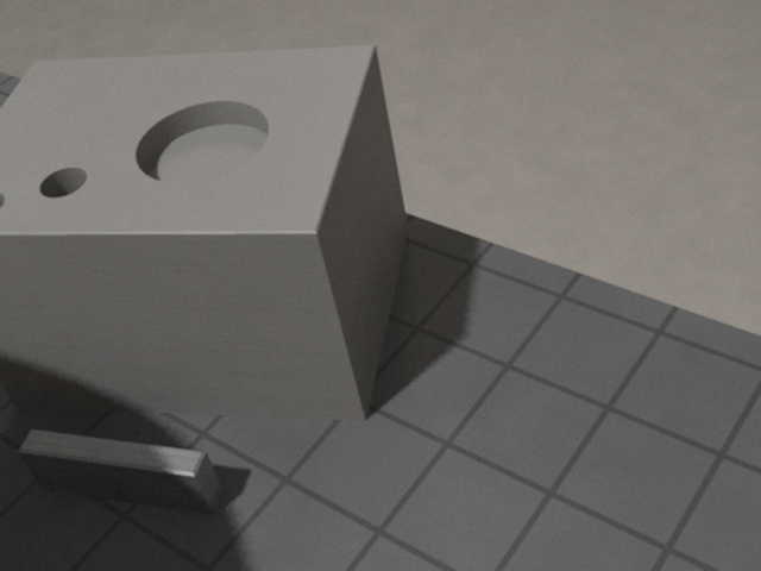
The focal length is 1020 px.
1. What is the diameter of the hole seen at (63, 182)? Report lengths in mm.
14
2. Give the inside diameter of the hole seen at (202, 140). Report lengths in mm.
39
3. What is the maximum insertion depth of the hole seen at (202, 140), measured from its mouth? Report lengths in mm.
8
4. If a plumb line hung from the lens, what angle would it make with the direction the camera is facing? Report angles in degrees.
47
